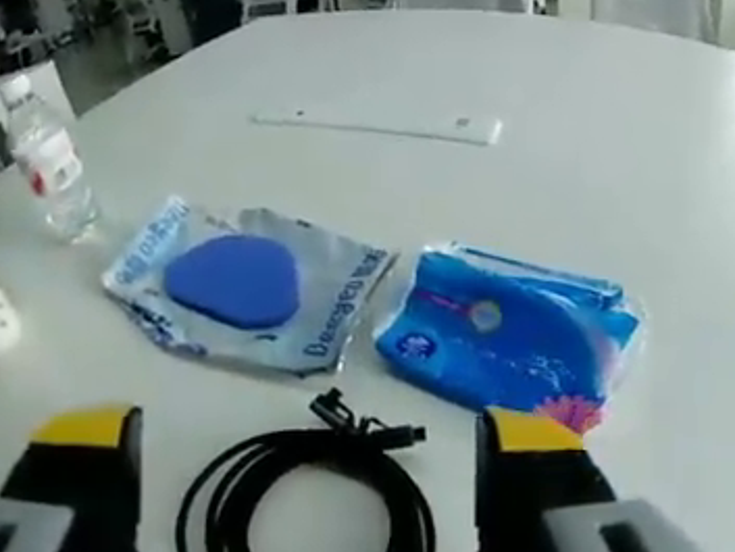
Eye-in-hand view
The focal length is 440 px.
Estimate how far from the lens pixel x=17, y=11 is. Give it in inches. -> 132.4 inches
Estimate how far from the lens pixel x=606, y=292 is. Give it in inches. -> 9.7 inches
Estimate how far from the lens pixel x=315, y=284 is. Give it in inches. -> 11.2 inches
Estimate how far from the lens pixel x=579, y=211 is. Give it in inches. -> 12.6 inches
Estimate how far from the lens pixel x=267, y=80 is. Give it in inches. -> 24.2 inches
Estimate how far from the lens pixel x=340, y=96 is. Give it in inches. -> 20.6 inches
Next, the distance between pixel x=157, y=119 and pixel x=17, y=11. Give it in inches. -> 225.0 inches
